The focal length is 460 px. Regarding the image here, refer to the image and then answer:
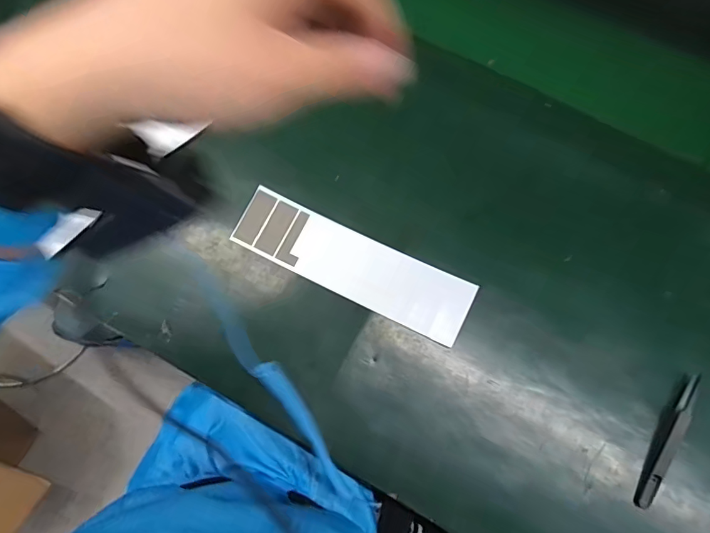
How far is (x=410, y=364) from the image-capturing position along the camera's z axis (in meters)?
0.386

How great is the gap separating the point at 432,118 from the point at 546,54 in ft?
1.012

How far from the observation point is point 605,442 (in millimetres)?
367

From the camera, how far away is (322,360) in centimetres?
39.1

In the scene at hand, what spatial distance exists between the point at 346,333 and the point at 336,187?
0.448ft

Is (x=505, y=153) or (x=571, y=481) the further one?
(x=505, y=153)

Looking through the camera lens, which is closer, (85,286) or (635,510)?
(635,510)

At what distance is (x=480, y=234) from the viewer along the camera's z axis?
1.333 ft

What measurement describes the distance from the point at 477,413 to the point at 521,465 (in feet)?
0.168

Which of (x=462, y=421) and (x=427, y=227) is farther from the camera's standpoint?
(x=427, y=227)

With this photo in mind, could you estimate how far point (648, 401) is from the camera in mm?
378

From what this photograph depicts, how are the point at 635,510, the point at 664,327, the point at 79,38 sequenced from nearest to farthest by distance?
the point at 79,38, the point at 635,510, the point at 664,327

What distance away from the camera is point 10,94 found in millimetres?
150

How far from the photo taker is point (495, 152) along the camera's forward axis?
41.0cm

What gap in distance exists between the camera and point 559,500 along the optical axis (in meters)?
0.357

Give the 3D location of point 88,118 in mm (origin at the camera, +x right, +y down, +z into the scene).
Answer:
(-96, -53, 165)

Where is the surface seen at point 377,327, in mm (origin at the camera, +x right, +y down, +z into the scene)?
(19, 52, 394)

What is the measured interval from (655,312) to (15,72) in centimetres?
44.8

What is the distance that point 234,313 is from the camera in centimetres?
40.0

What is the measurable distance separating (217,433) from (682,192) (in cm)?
48.4

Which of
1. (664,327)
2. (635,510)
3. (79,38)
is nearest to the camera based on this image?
(79,38)

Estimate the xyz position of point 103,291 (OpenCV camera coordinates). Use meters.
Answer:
(-0.222, 0.022, 0.407)

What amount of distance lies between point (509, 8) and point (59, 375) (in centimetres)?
118.9
